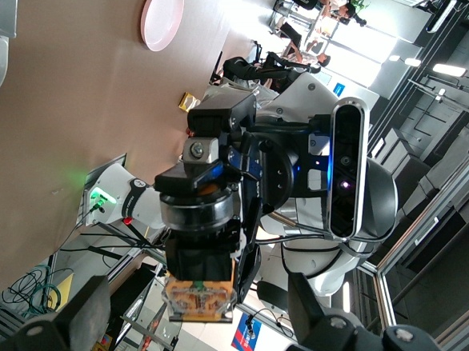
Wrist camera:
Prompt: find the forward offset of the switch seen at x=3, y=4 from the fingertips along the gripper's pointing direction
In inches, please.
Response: Estimated 6.3 inches.

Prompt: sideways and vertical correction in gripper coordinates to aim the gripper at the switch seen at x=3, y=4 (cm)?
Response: You'd move 20.5 centimeters left and 20.6 centimeters up.

